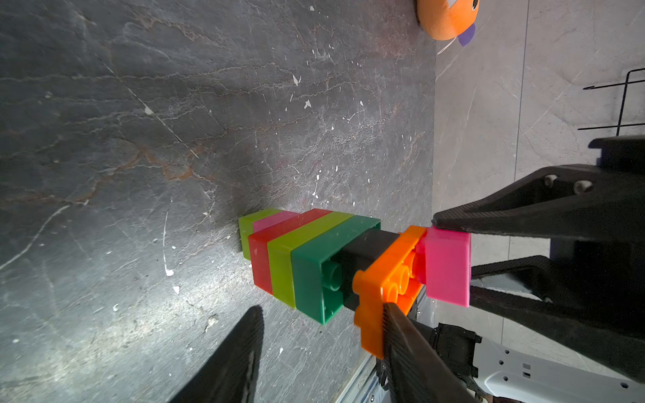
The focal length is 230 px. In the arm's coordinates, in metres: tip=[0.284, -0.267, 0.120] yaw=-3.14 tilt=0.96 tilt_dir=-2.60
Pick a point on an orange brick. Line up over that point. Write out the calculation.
Orange brick: at (384, 261)
Where the gripper would land: (206, 264)
Offset right in the image ~ 0.020 m
Offset up in the image ~ 0.022 m
Image right, in the arm's axes = (cos(yaw), sin(yaw)) = (cos(-3.14), sin(-3.14)) = (-1.000, -0.002)
Image up, in the arm's axes = (-sin(yaw), cos(yaw)) = (0.002, -1.000)
Move = offset right * image right + offset up * image up = 0.020 * (-1.000, -0.002) + 0.022 * (0.002, -1.000) = (-0.020, -0.022) m
Goal = tip + move = (0.284, -0.267) + (-0.020, -0.022) = (0.264, -0.289) m
Distance to move = sqrt((-0.020)**2 + (-0.022)**2) = 0.030 m
Lined up already (within 0.02 m)? 0.030 >= 0.02, so no
